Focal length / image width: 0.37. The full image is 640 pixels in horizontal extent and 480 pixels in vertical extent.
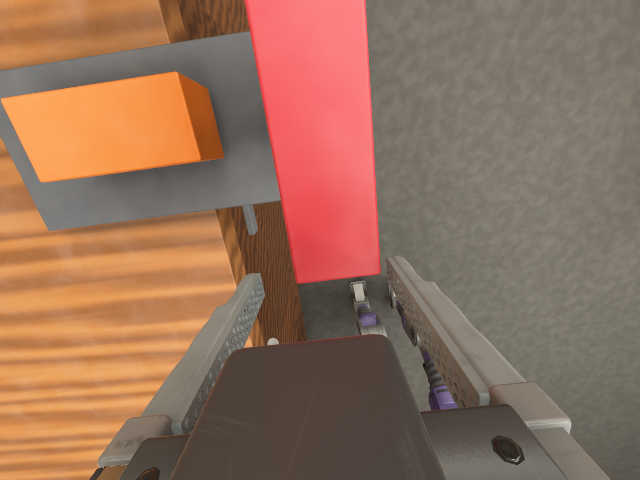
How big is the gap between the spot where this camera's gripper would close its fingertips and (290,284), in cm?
96.6

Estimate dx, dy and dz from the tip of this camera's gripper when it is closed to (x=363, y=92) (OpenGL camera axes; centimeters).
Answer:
(1.6, 8.7, 5.8)

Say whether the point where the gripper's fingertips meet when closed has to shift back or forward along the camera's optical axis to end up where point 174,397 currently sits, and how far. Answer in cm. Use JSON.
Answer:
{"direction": "back", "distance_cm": 8.8}

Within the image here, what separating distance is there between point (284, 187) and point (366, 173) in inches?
1.55

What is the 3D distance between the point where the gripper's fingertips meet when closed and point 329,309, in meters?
1.284

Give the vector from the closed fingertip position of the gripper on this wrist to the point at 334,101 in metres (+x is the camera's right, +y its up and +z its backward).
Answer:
(0.003, 0.084, 0.057)

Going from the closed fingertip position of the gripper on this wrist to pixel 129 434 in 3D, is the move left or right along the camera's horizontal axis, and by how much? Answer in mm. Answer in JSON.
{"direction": "left", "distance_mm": 52}

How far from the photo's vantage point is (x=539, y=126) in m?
1.096

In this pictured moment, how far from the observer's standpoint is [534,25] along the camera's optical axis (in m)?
0.977

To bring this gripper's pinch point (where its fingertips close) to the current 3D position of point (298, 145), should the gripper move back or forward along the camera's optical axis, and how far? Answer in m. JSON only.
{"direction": "back", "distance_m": 0.051}

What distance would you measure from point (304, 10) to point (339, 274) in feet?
0.380

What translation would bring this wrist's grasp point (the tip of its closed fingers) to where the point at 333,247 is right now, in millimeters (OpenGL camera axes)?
(4, 20, 34)

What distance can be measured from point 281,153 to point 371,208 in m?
0.050

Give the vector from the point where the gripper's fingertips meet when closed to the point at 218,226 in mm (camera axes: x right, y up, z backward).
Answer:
(-131, 41, -157)

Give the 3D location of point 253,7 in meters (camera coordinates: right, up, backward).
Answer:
(-0.026, 0.090, -0.099)

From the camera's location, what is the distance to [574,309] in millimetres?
1405

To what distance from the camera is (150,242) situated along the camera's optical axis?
0.331 metres

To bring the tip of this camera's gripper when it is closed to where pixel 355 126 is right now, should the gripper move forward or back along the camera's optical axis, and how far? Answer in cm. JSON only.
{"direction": "back", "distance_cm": 5.3}

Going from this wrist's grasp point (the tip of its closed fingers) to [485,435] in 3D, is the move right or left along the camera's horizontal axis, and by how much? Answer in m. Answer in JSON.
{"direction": "right", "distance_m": 0.029}

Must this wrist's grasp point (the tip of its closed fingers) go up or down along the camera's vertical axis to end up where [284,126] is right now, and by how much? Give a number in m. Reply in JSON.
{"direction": "up", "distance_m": 0.074}
